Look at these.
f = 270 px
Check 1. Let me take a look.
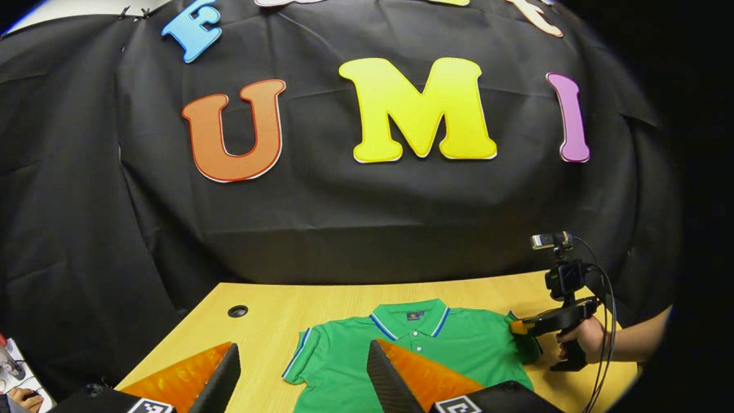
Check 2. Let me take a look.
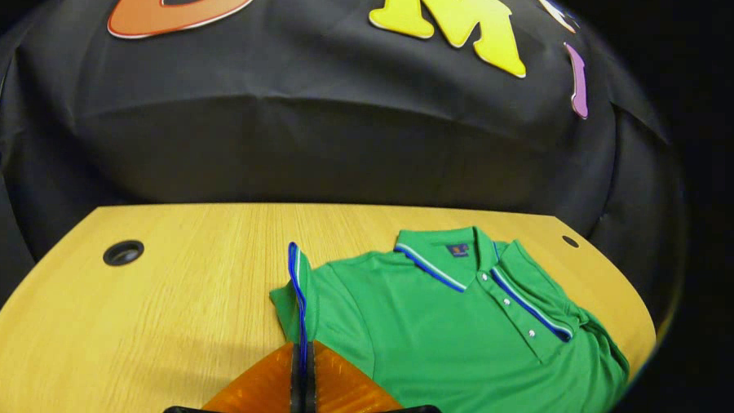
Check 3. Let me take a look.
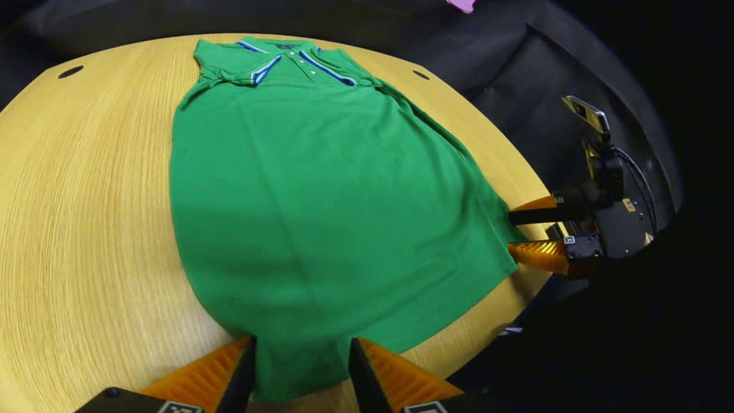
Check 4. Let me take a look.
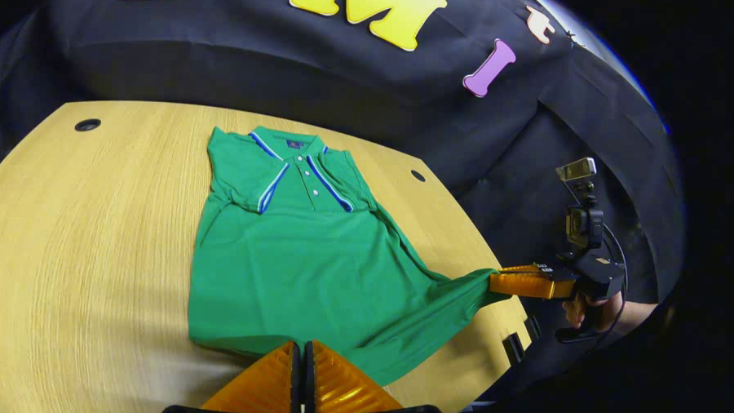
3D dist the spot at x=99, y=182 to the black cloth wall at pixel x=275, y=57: 448 mm.
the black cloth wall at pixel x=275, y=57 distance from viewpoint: 460 mm.
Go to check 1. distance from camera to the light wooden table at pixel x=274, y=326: 470 mm.
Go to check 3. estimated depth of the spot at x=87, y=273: 77 mm.
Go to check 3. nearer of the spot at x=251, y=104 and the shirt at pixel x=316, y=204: The shirt at pixel x=316, y=204.
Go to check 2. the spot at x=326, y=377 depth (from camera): 92 mm.
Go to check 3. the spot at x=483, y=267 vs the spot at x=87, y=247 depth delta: 142 mm.
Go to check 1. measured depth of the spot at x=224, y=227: 610 mm.
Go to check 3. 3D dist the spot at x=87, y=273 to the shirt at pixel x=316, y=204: 161 mm.
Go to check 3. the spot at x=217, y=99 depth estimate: 211 mm.
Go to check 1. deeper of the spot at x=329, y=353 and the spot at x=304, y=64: The spot at x=304, y=64.
